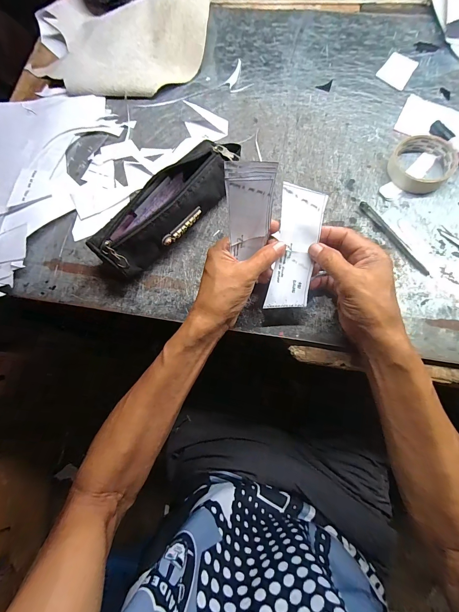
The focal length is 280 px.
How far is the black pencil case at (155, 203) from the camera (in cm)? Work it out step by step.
Edge pixels: (106, 263), (235, 143)
Physical size across the line of sight ≈ 23.9 cm
Apparent size = √((235 − 106)² + (263 − 143)²) = 176 px
Distance = focal length × physical size / apparent size = 280 × 23.9 / 176 = 38.0 cm
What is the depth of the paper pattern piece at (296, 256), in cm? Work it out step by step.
Edge pixels: (305, 188), (284, 308)
Physical size across the line of sight ≈ 13.9 cm
Apparent size = √((305 − 284)² + (308 − 188)²) = 122 px
Distance = focal length × physical size / apparent size = 280 × 13.9 / 122 = 31.9 cm
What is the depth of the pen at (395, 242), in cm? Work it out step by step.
Edge pixels: (360, 202), (428, 275)
Physical size across the line of sight ≈ 13.6 cm
Apparent size = √((428 − 360)² + (275 − 202)²) = 100 px
Distance = focal length × physical size / apparent size = 280 × 13.6 / 100 = 38.1 cm
